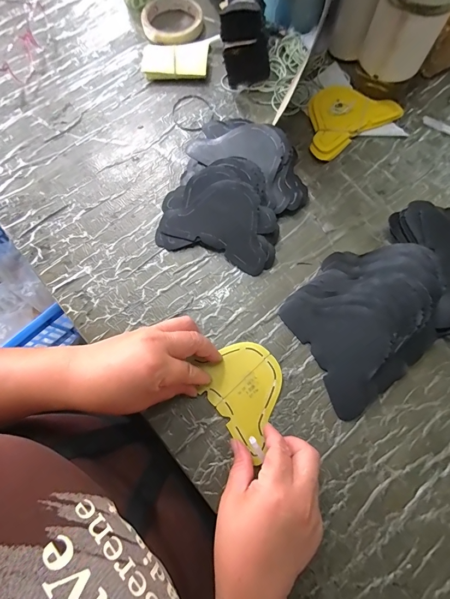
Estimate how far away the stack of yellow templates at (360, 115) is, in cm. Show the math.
Edge pixels: (311, 153), (395, 102)
True size: about 13.6 cm
Size in pixels = sqrt((395 - 311)^2 + (153 - 102)^2) = 98 px
Focal length: about 310 px
Depth = focal length * true size / size in pixels = 310 * 13.6 / 98 = 43.0 cm
